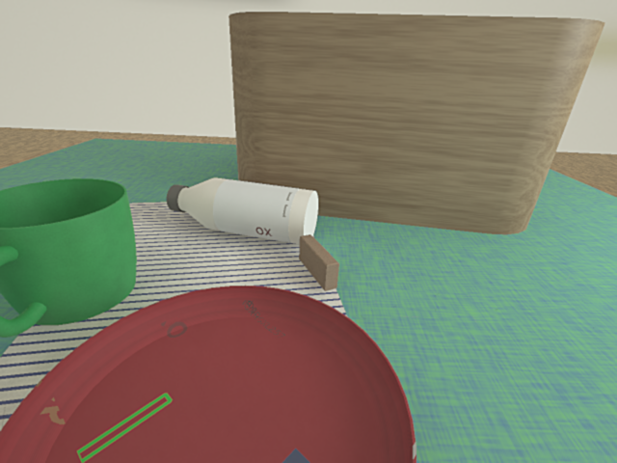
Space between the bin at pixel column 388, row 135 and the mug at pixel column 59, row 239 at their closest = 7 inches
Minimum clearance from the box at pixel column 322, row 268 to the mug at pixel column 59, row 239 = 5 inches
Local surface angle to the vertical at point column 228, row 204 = 29°
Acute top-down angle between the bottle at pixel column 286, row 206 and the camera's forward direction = 76°
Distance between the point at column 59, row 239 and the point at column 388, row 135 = 12 inches
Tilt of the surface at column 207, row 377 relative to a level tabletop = 0°
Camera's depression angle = 27°
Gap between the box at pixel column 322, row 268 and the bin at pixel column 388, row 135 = 4 inches
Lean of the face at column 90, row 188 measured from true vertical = 0°
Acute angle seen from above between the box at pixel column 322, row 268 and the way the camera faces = 26°
